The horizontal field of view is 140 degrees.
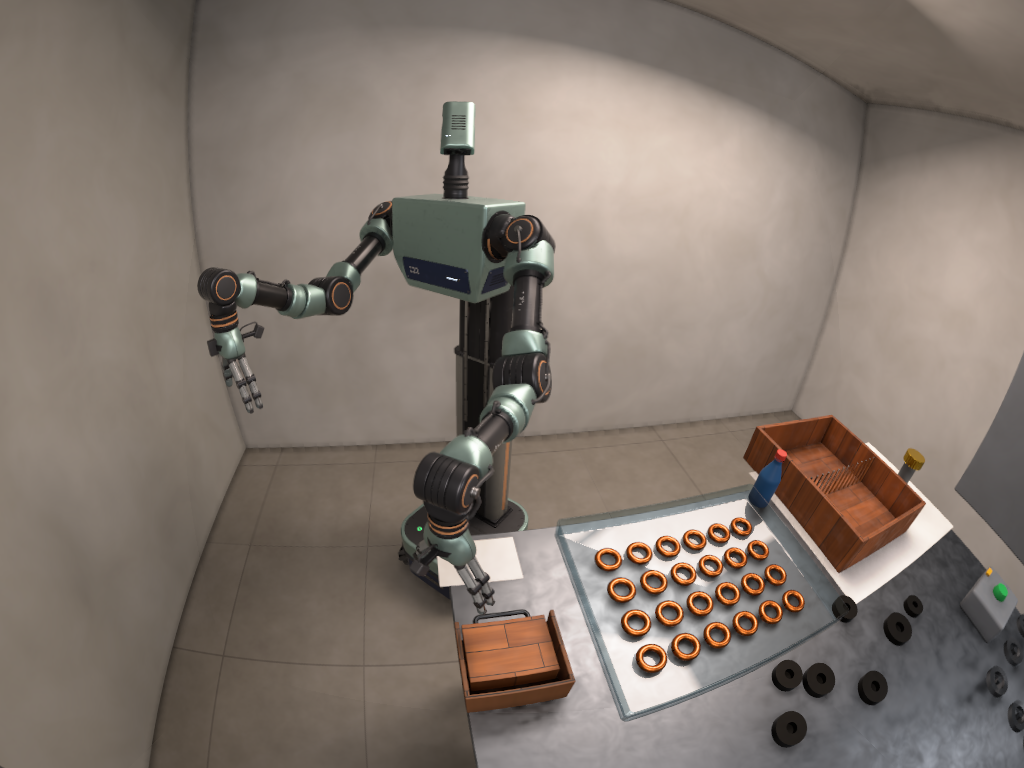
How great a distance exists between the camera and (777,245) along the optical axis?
2.218m

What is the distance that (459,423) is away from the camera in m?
1.490

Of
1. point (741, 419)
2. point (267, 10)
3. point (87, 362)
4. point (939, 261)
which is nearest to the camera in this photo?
point (87, 362)

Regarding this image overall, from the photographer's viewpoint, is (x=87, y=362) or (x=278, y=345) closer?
(x=87, y=362)

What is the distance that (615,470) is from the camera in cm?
233.7

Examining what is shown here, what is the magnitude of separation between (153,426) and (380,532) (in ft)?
3.762

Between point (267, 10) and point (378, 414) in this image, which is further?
point (378, 414)

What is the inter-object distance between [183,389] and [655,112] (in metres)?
2.652

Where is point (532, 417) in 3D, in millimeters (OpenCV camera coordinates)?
(123, 201, 2506)

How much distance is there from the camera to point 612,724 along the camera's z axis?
0.550m

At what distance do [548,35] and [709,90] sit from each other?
91.1 centimetres

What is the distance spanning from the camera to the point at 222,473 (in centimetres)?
187.1

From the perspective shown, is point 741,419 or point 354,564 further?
point 741,419

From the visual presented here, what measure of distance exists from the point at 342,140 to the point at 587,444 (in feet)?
7.046

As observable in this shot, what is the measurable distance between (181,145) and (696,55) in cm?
258.0

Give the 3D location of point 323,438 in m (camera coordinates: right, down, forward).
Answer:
(-1.116, 0.323, 2.298)

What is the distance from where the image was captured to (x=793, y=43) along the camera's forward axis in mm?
1398

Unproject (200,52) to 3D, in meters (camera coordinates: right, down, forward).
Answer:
(-1.451, -1.545, 1.118)

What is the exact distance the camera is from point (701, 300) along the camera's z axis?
231.9cm

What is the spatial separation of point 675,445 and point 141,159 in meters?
3.235

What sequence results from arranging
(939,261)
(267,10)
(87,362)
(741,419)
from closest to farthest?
(87,362) < (267,10) < (939,261) < (741,419)

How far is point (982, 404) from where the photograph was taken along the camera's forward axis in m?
1.308

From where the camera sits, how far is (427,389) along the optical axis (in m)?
2.272
